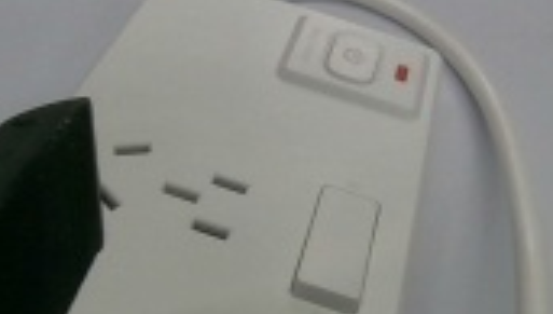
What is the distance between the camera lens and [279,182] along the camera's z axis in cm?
16.0

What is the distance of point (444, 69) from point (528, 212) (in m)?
0.073

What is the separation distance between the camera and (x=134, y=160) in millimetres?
158

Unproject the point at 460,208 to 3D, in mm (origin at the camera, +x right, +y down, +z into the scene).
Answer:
(51, 14, 196)

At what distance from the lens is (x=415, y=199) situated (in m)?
0.165

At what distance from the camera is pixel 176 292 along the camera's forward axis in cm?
13.9

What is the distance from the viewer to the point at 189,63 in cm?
18.0

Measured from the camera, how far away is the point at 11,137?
0.088 meters

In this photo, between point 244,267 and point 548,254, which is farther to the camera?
point 548,254

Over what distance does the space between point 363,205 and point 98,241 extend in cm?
7.0

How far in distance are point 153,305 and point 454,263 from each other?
0.277 feet

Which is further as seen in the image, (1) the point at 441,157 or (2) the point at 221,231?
(1) the point at 441,157

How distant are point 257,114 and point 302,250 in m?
0.039

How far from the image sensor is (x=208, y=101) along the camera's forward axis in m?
0.172

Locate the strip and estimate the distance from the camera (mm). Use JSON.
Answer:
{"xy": [257, 241], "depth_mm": 149}

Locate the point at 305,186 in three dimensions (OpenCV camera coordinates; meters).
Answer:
(0.007, 0.006, 0.161)

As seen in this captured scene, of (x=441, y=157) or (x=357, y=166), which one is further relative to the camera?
(x=441, y=157)

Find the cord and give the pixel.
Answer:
[515,192]

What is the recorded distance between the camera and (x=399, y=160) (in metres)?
0.172
